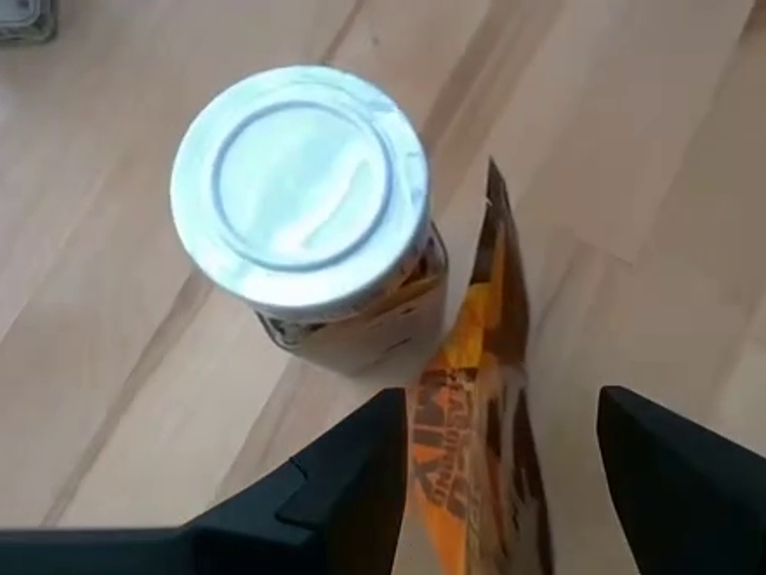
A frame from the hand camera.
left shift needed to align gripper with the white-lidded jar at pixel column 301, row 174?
yep

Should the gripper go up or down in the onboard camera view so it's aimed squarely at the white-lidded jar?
up

